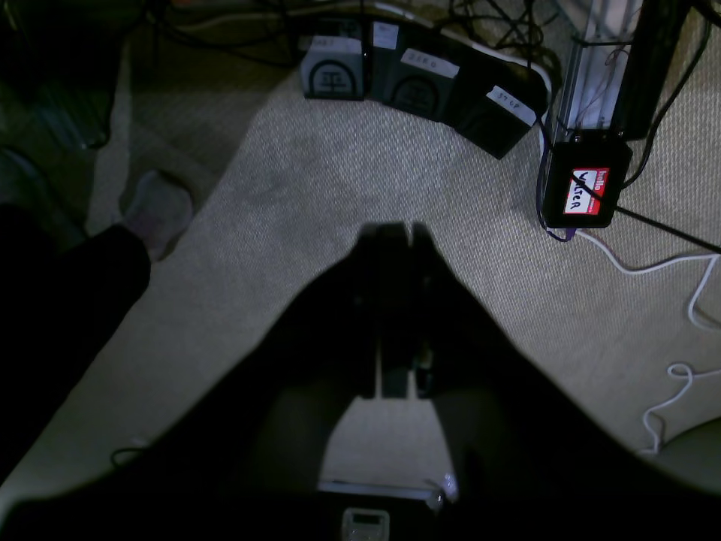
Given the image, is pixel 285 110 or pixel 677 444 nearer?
pixel 285 110

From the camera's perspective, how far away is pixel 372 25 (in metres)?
0.505

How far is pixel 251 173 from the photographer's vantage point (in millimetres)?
709

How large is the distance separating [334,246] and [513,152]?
0.354 m

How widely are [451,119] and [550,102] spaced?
134 mm

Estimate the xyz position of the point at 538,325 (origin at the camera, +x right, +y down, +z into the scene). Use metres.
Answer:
(0.374, 0.116, 0.829)

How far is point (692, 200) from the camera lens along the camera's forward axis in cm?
62.5

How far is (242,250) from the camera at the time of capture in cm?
81.7

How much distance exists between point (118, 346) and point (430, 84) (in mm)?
963

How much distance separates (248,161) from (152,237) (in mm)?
228

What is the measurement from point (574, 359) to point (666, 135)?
498 millimetres

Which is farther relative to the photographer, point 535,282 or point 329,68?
point 535,282

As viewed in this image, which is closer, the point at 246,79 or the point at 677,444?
the point at 246,79

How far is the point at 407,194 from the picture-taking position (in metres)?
0.690

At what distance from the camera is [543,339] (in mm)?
850

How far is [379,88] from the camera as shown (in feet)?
1.836

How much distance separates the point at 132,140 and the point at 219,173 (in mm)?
147

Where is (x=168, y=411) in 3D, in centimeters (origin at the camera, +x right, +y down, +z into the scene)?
(-54.3, 40.2, 119.7)

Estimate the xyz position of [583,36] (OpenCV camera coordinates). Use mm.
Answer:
(262, -275, 461)

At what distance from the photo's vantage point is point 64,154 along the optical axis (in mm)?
746

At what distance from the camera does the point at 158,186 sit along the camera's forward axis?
2.344ft
